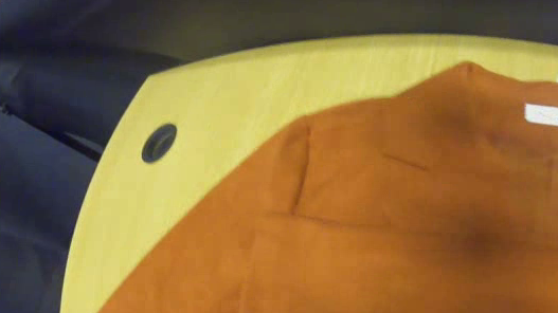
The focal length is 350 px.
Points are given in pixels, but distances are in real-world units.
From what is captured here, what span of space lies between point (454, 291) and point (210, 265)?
7.84 inches

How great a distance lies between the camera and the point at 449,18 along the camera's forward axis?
267 mm

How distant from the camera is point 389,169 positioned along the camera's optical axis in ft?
0.753

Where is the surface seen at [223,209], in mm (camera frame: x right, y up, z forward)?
(-49, -50, 293)

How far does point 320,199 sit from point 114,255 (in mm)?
283

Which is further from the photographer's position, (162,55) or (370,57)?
(162,55)

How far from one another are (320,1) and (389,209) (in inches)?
8.89

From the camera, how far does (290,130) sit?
0.289 metres

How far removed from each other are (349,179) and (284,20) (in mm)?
211

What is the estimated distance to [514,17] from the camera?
231mm

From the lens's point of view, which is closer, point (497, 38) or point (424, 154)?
point (424, 154)

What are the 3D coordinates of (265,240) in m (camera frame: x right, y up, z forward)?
(-0.012, -0.071, 0.251)

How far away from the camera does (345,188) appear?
0.775 ft

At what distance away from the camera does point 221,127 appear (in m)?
0.360

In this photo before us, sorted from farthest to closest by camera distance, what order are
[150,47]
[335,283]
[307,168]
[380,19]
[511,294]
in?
[150,47], [380,19], [307,168], [335,283], [511,294]

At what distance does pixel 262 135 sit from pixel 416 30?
18.9 cm

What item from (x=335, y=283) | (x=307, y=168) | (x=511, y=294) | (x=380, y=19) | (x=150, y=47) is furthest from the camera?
(x=150, y=47)

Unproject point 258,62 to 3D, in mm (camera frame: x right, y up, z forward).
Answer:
(-30, 125, 389)

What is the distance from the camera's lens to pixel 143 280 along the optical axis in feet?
1.053

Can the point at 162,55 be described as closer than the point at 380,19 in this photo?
No

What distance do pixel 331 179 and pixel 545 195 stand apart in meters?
0.155

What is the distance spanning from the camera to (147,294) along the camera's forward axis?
0.309 m

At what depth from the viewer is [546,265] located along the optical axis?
14.2 centimetres
